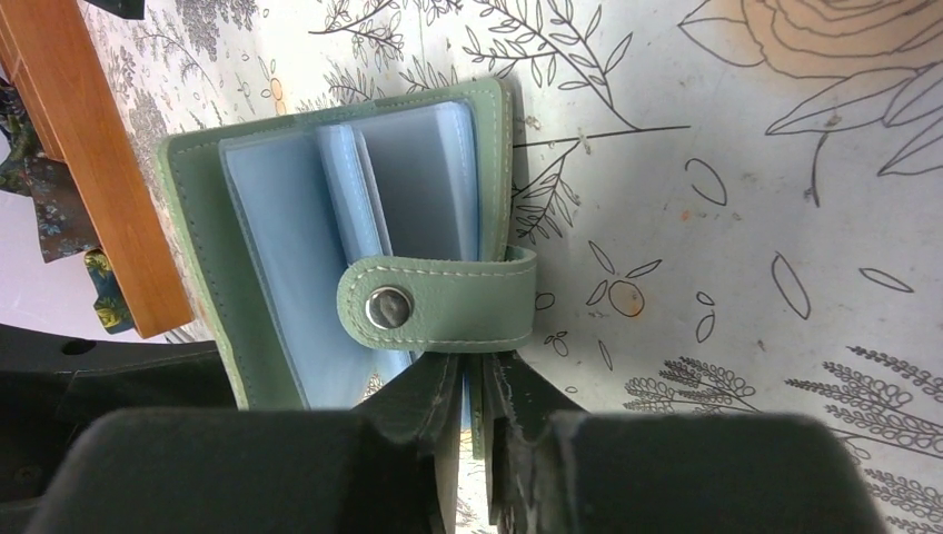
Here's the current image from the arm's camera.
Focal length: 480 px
**To line up the gripper with the sage-green folding wallet at [273, 217], which way, left or right, should the sage-green folding wallet at [273, 217] be moved in the camera's view?**
right

**Sweeping your eyes across the image from left to right, which do you reach first, the strap at [417, 305] or the sage-green folding wallet at [273, 217]?**
the sage-green folding wallet

